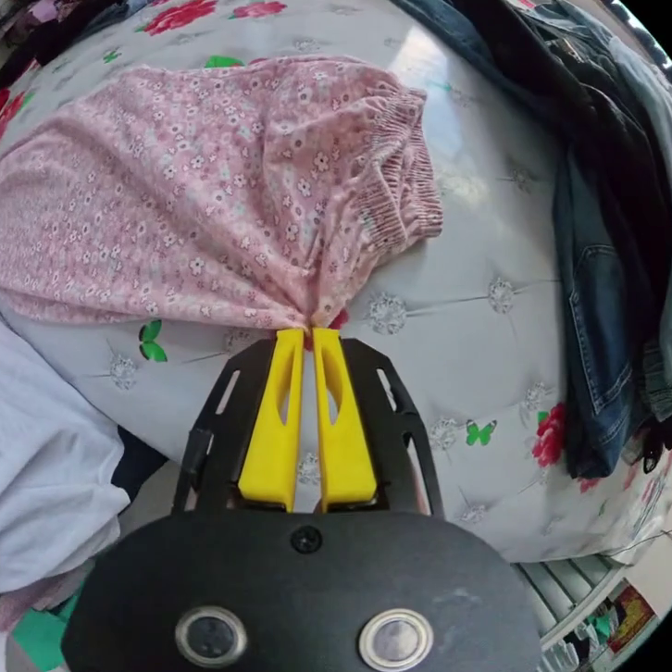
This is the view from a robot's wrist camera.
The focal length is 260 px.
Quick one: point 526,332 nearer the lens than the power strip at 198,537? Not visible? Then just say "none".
none
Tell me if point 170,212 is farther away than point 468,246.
no
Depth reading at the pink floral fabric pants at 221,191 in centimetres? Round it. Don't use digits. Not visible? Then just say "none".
sixteen centimetres
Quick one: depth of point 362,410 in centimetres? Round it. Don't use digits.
eight centimetres
